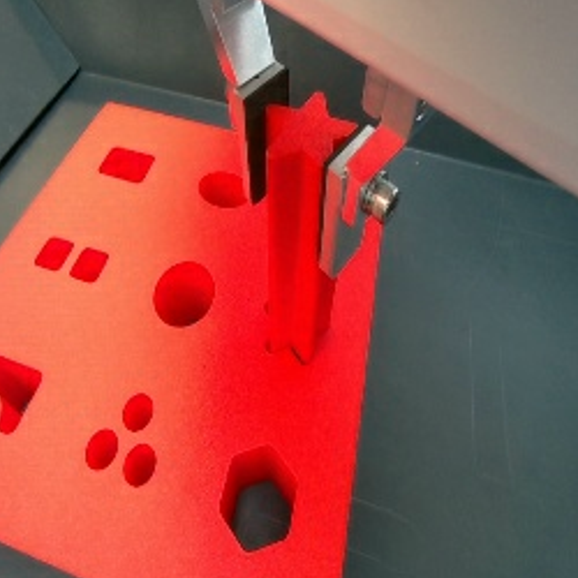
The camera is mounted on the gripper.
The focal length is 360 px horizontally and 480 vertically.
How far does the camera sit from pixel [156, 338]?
Approximately 196 mm.
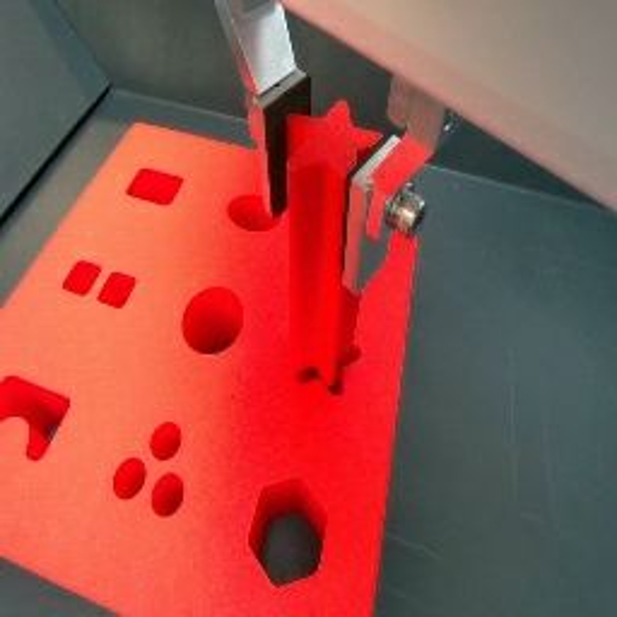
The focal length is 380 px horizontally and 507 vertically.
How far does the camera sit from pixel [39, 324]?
Approximately 212 mm.
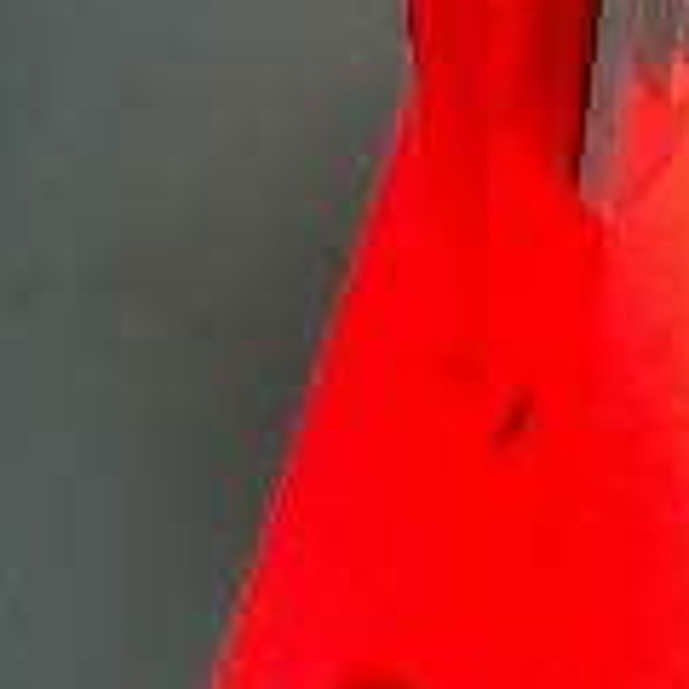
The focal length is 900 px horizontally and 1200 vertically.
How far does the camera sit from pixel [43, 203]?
Approximately 305 mm.
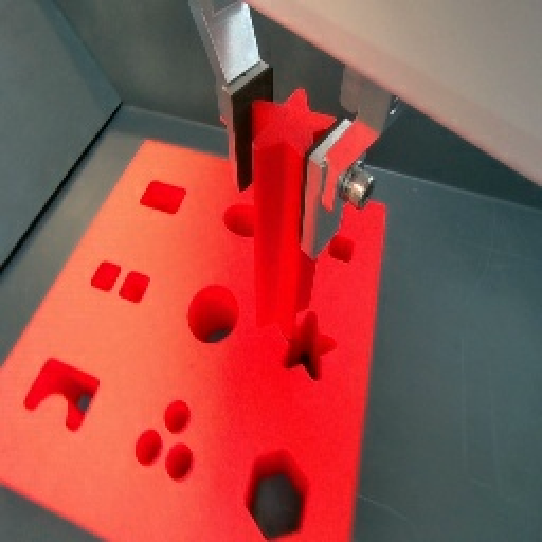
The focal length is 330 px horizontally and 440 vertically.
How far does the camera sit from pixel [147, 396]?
Approximately 204 mm.
